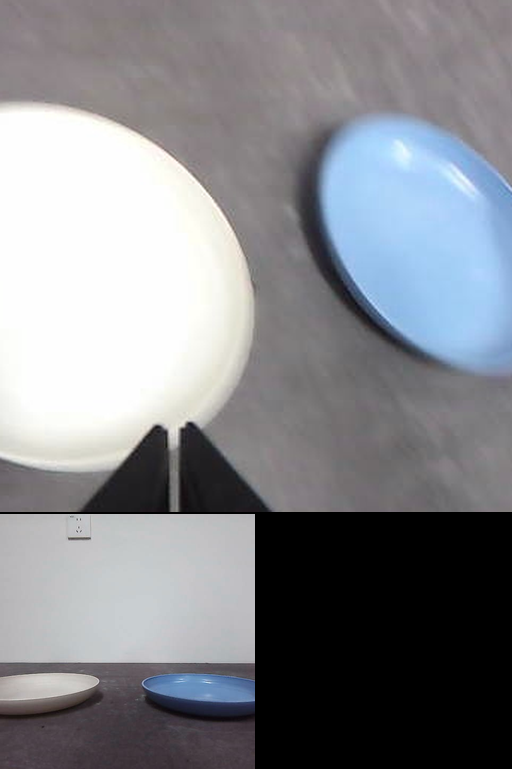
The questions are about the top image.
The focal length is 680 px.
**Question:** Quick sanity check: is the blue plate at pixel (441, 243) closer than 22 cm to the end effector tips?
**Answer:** No.

